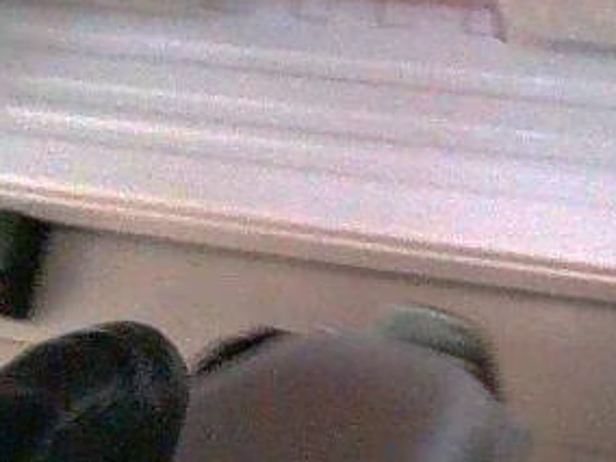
<question>Give the depth of the surface at (x=601, y=96) relative to the camera.
Options: 83.0 centimetres | 49.0 centimetres | 140.7 centimetres | 238.5 centimetres</question>
<answer>49.0 centimetres</answer>
<question>Please report the distance between the lens and the surface at (x=209, y=63).
Options: 58.1 centimetres | 30.6 centimetres | 110.4 centimetres | 16.1 centimetres</question>
<answer>58.1 centimetres</answer>
<question>Estimate the distance from the camera to the surface at (x=226, y=111).
Options: 105.8 centimetres | 30.6 centimetres | 56.9 centimetres</question>
<answer>56.9 centimetres</answer>
<question>Using depth, how far is the surface at (x=226, y=111) from the surface at (x=209, y=63)?
Options: 1.8 centimetres | 0.9 centimetres | 3.6 centimetres | 7.3 centimetres</question>
<answer>3.6 centimetres</answer>
<question>What's the depth to the surface at (x=267, y=7)?
Options: 57.4 centimetres | 91.8 centimetres</question>
<answer>57.4 centimetres</answer>
<question>At what distance from the camera does the surface at (x=400, y=257) appear?
Options: 54.6 centimetres | 12.0 centimetres | 25.6 centimetres</question>
<answer>54.6 centimetres</answer>
<question>What is the depth value of the surface at (x=24, y=185)?
Options: 60.5 centimetres | 100.5 centimetres</question>
<answer>60.5 centimetres</answer>
